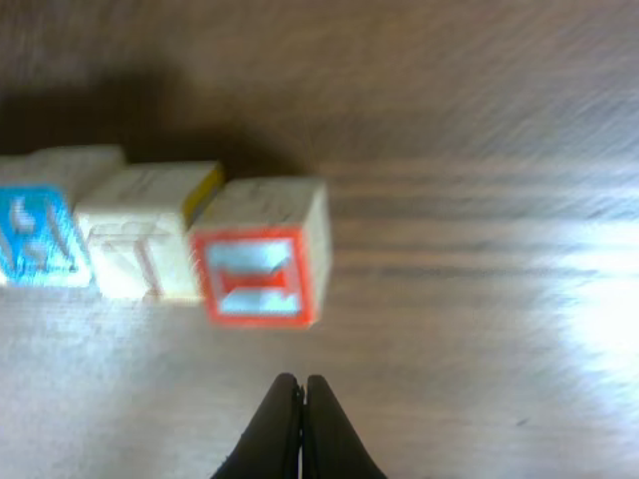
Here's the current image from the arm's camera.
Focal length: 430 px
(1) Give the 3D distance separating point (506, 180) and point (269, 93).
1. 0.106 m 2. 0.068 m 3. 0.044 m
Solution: 2
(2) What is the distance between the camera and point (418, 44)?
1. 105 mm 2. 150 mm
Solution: 1
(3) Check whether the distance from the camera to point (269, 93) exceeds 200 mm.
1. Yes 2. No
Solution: 2
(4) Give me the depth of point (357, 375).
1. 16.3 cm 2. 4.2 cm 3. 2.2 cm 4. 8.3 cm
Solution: 1
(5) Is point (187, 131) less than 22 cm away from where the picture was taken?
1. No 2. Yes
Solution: 2
